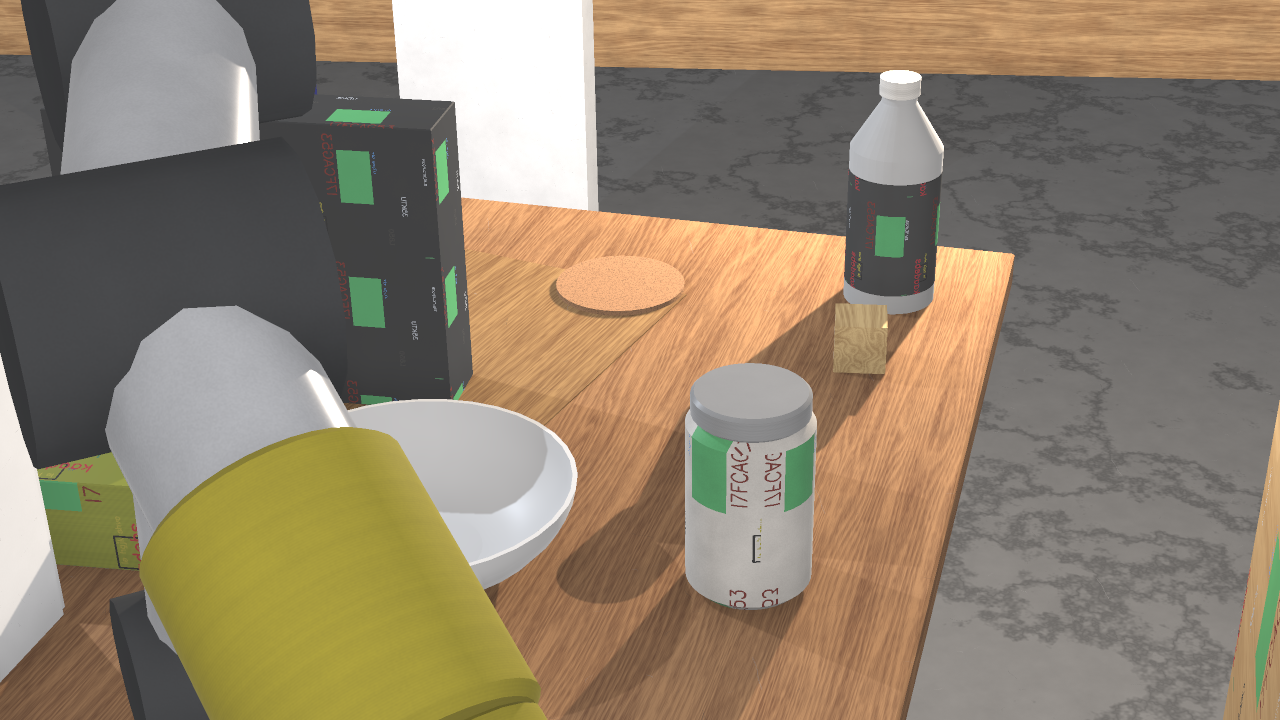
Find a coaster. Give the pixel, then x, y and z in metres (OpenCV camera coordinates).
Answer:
[620,285], at (-0.015, -0.058, 1.385)

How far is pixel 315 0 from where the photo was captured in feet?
13.915

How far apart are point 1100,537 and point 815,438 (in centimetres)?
156.0

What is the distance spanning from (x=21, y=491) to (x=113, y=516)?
8.1 centimetres

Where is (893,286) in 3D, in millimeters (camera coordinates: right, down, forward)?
(191, -55, 1334)

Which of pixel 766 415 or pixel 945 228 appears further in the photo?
pixel 945 228

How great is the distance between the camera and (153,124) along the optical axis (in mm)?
495

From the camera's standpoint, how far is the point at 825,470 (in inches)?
45.16

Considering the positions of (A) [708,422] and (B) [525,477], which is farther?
(B) [525,477]

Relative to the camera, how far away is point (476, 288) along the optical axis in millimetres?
1393

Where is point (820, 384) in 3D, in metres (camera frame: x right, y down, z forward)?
(0.128, 0.017, 1.249)

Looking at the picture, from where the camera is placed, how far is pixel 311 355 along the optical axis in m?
0.465

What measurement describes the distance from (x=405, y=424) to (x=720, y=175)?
8.357 ft

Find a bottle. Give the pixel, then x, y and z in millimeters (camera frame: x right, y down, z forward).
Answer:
(894, 201), at (187, -117, 1302)

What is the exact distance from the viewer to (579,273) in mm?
1406

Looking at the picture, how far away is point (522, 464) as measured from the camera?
1.105 metres

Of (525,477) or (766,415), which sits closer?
(766,415)

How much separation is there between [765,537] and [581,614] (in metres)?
0.117

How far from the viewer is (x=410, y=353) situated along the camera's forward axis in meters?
1.203
